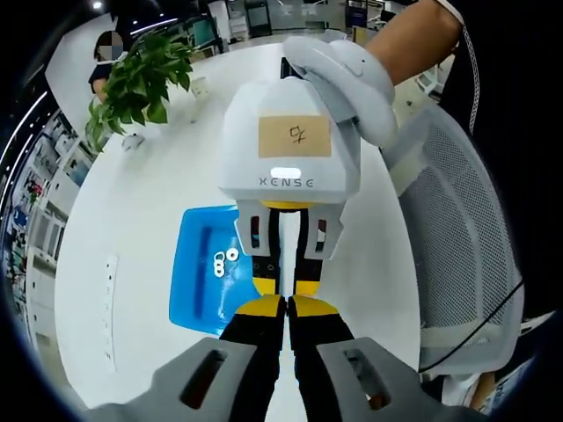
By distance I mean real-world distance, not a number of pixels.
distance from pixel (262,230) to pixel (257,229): 0.006 m
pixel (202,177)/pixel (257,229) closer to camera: Pixel (257,229)
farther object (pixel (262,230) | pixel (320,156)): Pixel (262,230)
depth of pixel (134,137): 0.454 m
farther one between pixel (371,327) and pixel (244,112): Pixel (371,327)
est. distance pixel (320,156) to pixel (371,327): 0.246 m
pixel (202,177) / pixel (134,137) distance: 0.424 m
